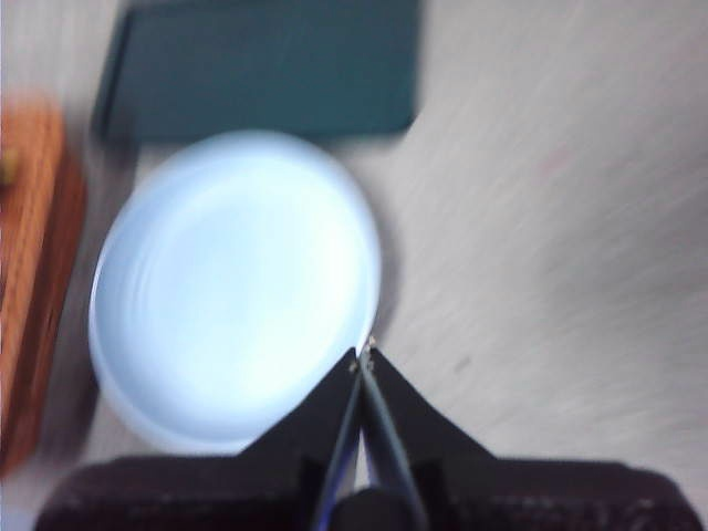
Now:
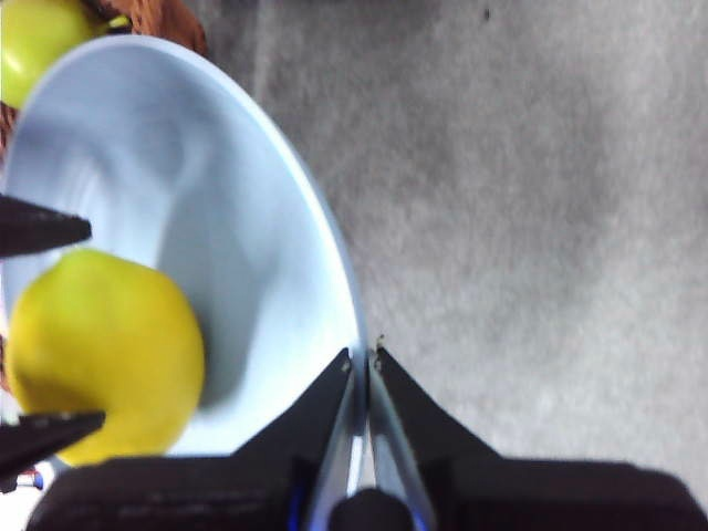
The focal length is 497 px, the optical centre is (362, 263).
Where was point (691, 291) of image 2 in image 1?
[450, 324]
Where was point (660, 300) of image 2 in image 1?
[434, 332]
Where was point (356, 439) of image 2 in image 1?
moved
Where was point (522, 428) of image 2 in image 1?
hidden
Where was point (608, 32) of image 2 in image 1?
[390, 171]
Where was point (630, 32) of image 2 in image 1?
[401, 171]
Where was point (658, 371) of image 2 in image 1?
[437, 381]
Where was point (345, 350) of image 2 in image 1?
on the gripper
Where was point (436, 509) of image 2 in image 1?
on the gripper
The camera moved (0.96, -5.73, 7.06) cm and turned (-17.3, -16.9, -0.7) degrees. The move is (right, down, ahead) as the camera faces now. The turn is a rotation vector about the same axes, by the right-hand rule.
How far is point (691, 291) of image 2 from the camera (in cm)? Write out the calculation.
Same point in image 1: (450, 324)
Lens distortion: small
Corrected for the turn = (450, 324) rotated by (17.3, 16.9, 0.7) degrees = (617, 172)
Shift in y = 172 − 291 = -119 px
Pixels from centre = 172 − 263 = -91 px
Depth = (focal length × move down − pixels from centre × move ahead) / shift = (497 × (-5.73) − (-91) × 7.06) / (-119) = (-2847.81 − (-642.46)) / (-119) = -2205.35 / (-119) = 18.5 cm
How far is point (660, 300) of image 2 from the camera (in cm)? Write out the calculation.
Same point in image 1: (434, 332)
Lens distortion: small
Corrected for the turn = (434, 332) rotated by (17.3, 16.9, 0.7) degrees = (597, 181)
Shift in y = 181 − 300 = -119 px
Pixels from centre = 181 − 263 = -82 px
Depth = (focal length × move down − pixels from centre × move ahead) / shift = (497 × (-5.73) − (-82) × 7.06) / (-119) = (-2847.81 − (-578.92)) / (-119) = -2268.89 / (-119) = 19.1 cm
